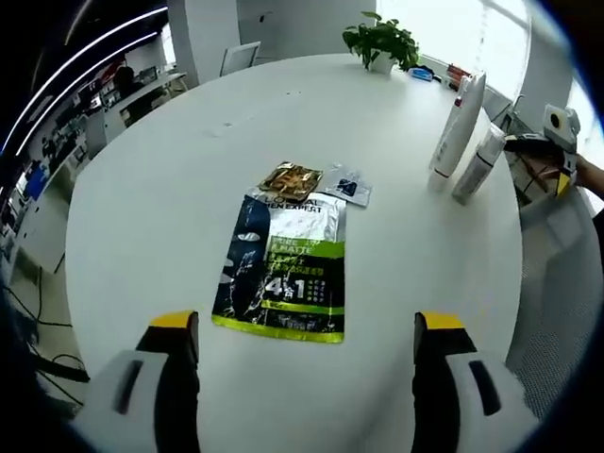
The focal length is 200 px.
Question: Rotate the picture 90 degrees clockwise. Does the green packet at (281,278) end up below or above the small bottle at (464,195)?
Answer: Above

Question: Suppose someone exchanges the positions of the green packet at (281,278) and the small bottle at (464,195); where would the small bottle at (464,195) sit relative to the green packet at (281,278) in the photo, right or left?
Answer: Left

